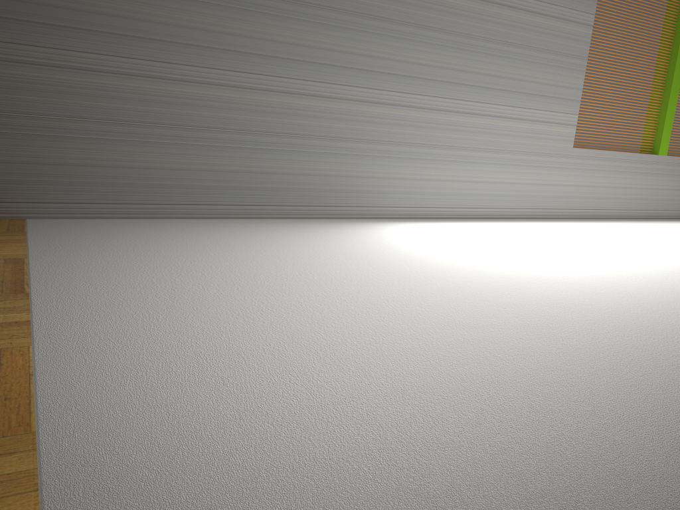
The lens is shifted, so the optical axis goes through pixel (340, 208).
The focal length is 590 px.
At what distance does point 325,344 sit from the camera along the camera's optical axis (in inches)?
78.9

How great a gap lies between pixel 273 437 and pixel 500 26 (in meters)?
4.09

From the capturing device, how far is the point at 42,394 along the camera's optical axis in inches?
59.0

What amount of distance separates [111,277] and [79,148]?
1.26 metres

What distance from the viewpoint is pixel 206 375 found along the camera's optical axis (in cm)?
169

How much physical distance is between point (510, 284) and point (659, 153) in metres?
3.89

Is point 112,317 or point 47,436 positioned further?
point 112,317

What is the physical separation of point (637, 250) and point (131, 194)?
3.53 m

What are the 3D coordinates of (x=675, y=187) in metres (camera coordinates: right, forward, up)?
(3.54, 6.19, 0.22)

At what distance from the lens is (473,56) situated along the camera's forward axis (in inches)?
181

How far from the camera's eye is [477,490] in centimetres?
129

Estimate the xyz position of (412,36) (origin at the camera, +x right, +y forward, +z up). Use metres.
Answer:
(0.53, 4.31, 1.26)

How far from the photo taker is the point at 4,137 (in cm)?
321

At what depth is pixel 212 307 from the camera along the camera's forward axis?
2.24m

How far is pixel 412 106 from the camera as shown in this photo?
14.5ft

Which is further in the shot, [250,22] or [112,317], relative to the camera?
[250,22]

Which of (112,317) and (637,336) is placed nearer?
(112,317)

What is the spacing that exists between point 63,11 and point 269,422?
8.98ft

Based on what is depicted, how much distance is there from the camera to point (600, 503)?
129 cm

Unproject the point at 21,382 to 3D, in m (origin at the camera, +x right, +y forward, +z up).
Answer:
(-0.84, 1.55, -0.46)

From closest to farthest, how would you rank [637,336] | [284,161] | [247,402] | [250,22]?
[247,402] → [637,336] → [250,22] → [284,161]

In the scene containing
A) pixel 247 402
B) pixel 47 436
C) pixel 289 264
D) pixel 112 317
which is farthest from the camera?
pixel 289 264

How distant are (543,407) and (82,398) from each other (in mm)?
1270
